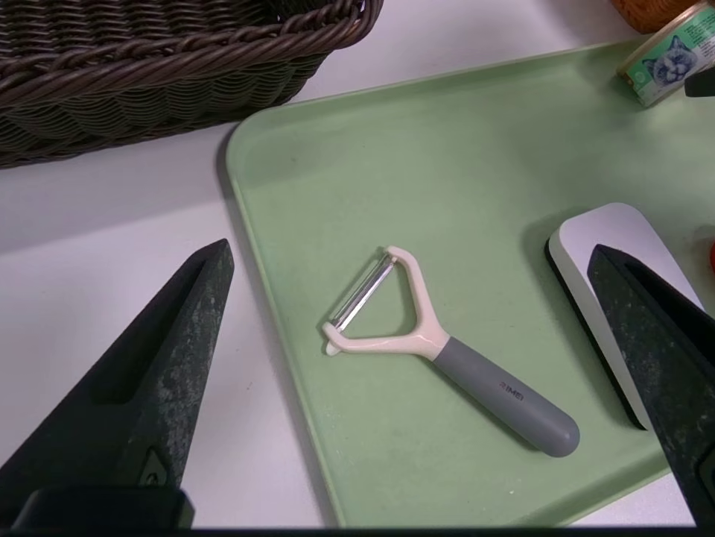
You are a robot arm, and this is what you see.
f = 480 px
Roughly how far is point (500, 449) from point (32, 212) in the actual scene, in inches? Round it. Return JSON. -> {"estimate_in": 11}
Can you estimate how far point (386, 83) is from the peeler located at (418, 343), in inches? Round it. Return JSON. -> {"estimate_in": 7}
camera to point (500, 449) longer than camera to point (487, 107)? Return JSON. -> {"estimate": false}
